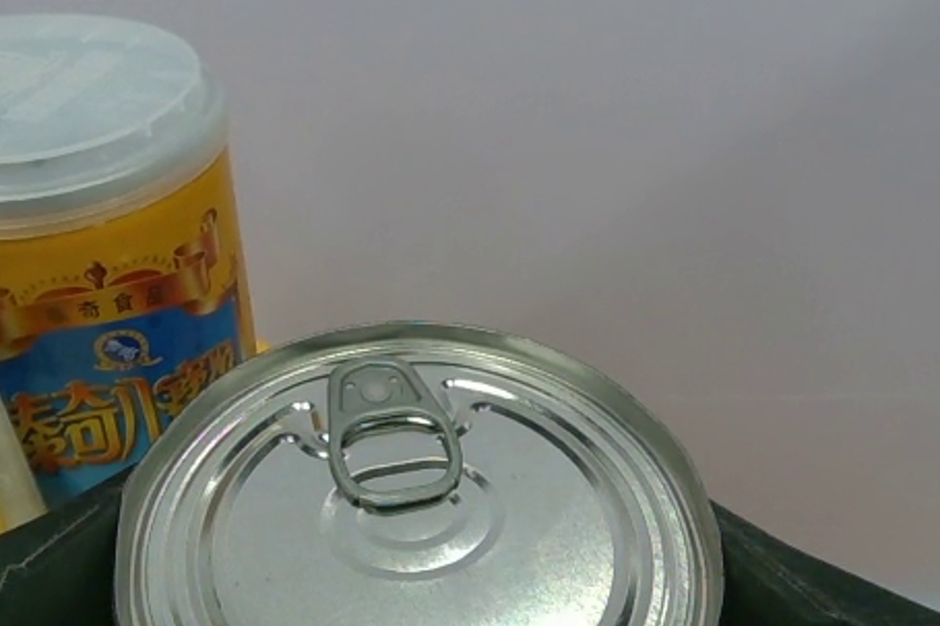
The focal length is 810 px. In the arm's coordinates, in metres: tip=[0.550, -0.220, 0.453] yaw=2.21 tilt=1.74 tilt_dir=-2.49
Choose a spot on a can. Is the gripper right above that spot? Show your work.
Can: pixel (420, 567)
Where the gripper would land: (421, 490)
Offset right in the image ≈ -0.001 m
Offset up in the image ≈ -0.037 m
Image right, in the arm's axes = (cos(yaw), sin(yaw)) = (cos(2.21), sin(2.21)) = (-0.597, 0.803)
Image up, in the arm's axes = (-sin(yaw), cos(yaw)) = (-0.803, -0.597)
Move = offset right × image right + offset up × image up = -0.001 × (-0.597, 0.803) + (-0.037) × (-0.803, -0.597) = (0.030, 0.021) m
Goal = tip + move = (0.550, -0.220) + (0.030, 0.021) = (0.580, -0.199) m
Length of the move = √(0.030² + 0.021²) = 0.037 m
Lined up (within 0.02 m)? 0.037 ≥ 0.02, so no
